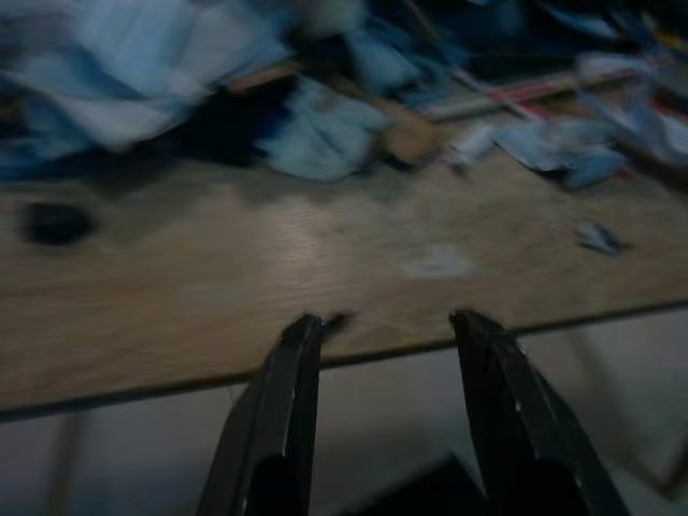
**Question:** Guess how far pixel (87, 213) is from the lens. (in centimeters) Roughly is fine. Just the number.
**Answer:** 21

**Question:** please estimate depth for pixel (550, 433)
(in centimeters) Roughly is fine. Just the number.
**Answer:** 7

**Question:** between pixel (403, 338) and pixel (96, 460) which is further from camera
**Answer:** pixel (96, 460)

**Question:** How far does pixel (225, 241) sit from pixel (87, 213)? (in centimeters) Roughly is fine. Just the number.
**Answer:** 7

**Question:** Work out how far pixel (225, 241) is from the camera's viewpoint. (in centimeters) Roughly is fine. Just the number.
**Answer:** 21

